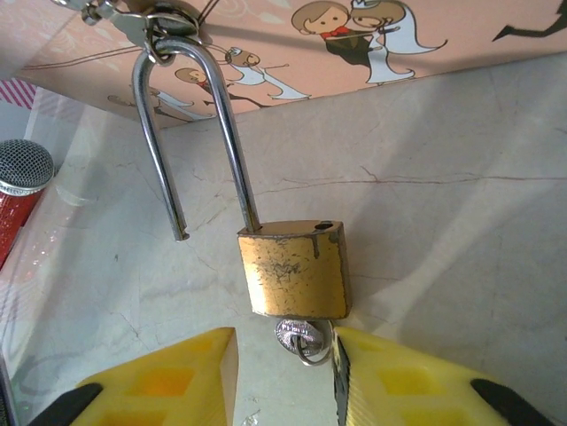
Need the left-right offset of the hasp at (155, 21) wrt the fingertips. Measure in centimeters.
Left by 3.1cm.
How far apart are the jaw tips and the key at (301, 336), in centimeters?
1.4cm.
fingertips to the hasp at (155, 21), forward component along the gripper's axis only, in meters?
0.025m.
